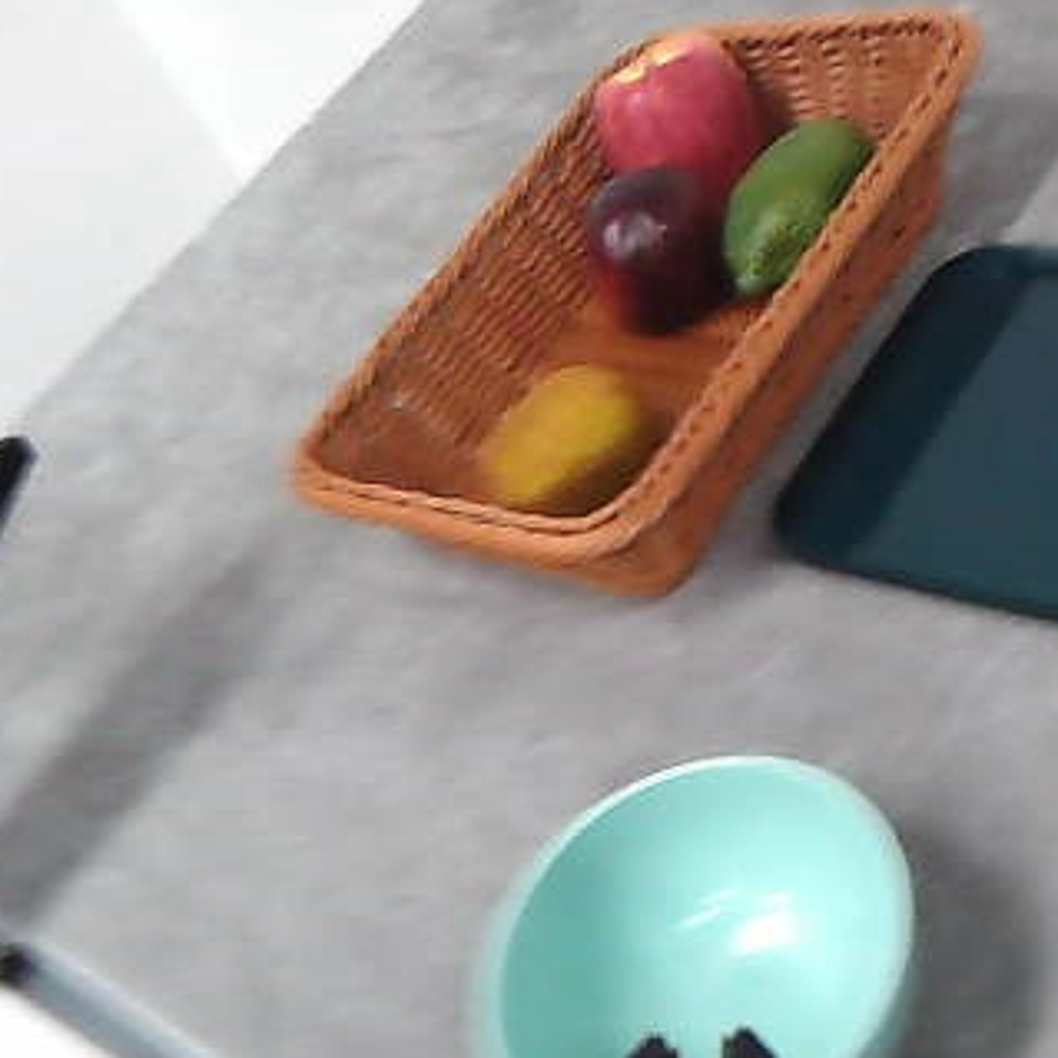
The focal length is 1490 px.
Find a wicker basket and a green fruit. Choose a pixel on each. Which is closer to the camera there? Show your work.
Wicker basket: at (509, 313), depth ~ 65.5 cm
Green fruit: at (781, 200), depth ~ 58.3 cm
Comparison: 58.3 < 65.5
Closer to the camera: green fruit
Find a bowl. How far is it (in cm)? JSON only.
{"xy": [727, 897], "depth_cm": 44.9}
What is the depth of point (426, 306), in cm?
63.3
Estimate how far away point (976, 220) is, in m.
0.62
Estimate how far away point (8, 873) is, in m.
0.61
